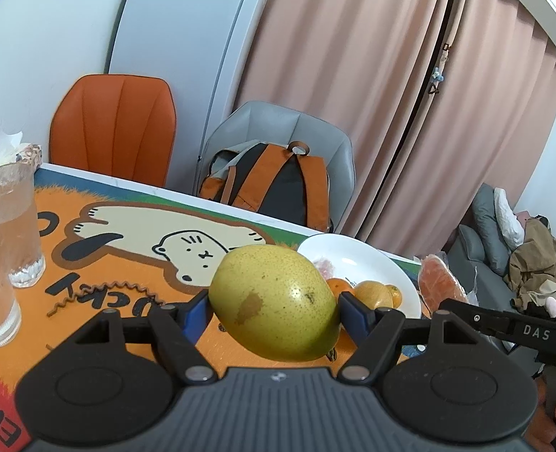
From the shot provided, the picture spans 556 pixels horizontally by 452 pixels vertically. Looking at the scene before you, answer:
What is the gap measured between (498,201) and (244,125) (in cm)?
200.9

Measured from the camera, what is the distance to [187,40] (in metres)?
0.760

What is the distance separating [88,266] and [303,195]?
55.4 centimetres

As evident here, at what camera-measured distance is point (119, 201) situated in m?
0.386

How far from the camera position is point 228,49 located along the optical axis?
2.626ft

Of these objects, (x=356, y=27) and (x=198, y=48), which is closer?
(x=198, y=48)

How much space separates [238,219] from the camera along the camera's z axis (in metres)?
0.455

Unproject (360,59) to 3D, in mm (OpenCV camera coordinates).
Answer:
(442, -895, 1184)

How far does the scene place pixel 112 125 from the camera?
771 millimetres

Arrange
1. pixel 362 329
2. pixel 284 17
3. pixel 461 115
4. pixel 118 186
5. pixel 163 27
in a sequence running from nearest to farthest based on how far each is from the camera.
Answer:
1. pixel 362 329
2. pixel 118 186
3. pixel 163 27
4. pixel 284 17
5. pixel 461 115

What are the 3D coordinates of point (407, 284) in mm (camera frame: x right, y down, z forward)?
(205, 92, 380)

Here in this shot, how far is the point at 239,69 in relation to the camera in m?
1.065

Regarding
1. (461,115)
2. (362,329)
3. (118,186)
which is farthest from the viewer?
(461,115)

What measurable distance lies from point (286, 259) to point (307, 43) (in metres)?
1.425

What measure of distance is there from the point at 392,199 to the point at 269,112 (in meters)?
1.119

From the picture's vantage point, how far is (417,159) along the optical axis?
4.724 feet

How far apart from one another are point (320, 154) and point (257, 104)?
262 millimetres

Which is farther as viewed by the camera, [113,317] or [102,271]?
[102,271]

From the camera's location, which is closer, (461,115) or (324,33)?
(324,33)

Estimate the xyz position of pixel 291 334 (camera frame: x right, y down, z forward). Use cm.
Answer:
(0.6, 4.8, 11.1)

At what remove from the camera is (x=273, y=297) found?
0.114 meters

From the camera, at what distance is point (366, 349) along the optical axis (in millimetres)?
70

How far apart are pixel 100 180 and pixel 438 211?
1.936m
